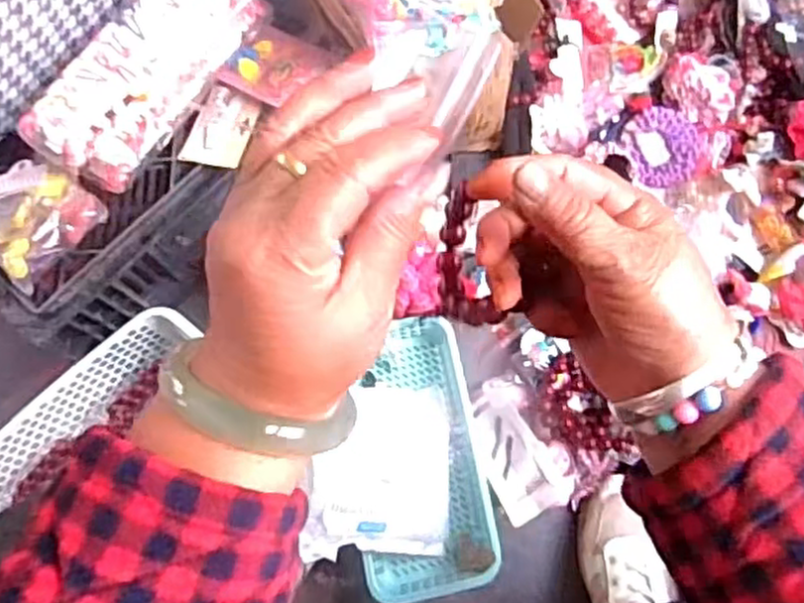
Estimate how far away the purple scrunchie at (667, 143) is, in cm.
89.3
